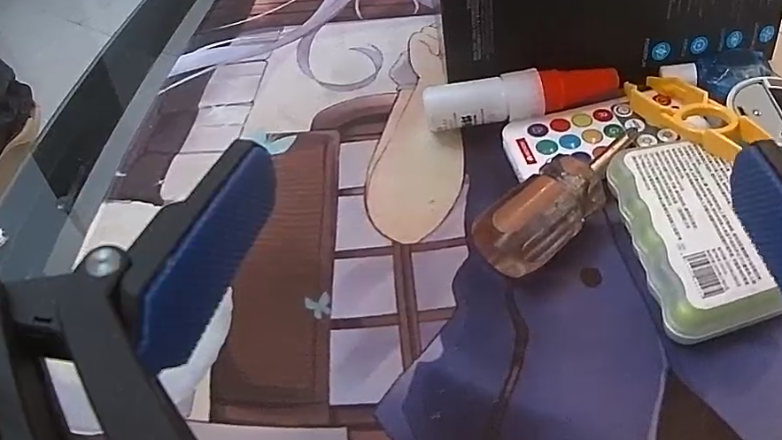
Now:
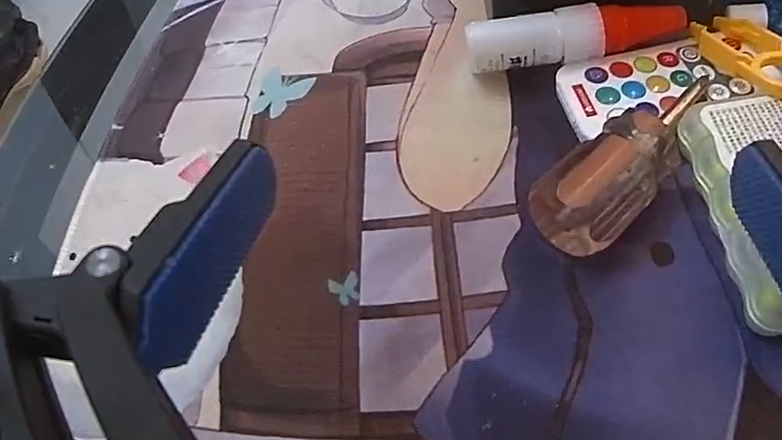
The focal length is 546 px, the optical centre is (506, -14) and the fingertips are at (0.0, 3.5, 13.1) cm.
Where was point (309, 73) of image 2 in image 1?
[290, 131]
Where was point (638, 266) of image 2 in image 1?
[569, 287]
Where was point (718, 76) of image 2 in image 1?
[647, 128]
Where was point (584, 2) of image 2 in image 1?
[527, 67]
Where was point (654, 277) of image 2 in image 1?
[583, 296]
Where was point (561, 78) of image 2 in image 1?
[507, 133]
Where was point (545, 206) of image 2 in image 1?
[487, 236]
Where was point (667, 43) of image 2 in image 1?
[602, 101]
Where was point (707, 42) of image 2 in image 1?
[636, 99]
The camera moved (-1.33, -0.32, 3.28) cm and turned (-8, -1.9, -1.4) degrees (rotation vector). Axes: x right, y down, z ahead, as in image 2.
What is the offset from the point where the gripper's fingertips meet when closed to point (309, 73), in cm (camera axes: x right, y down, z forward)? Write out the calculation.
Match in image 1: (290, 131)
Lens distortion: too large to triangulate
Estimated depth ≈ 20.5 cm
Right of the camera ≈ -7.8 cm
Down from the camera ≈ 3.5 cm
Offset = (right, down, depth) - fingertips = (-7.8, 3.5, 20.5) - (0.0, 3.5, 13.1) = (-7.8, 0.0, 7.4) cm
Between the fingers? no
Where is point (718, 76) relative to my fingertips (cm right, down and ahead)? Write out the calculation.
Match in image 1: (647, 128)
Lens distortion: too large to triangulate
Estimated depth ≈ 19.0 cm
Right of the camera ≈ 7.9 cm
Down from the camera ≈ 3.4 cm
Offset = (right, down, depth) - fingertips = (7.9, 3.4, 19.0) - (0.0, 3.5, 13.1) = (7.9, -0.1, 5.9) cm
Between the fingers? no
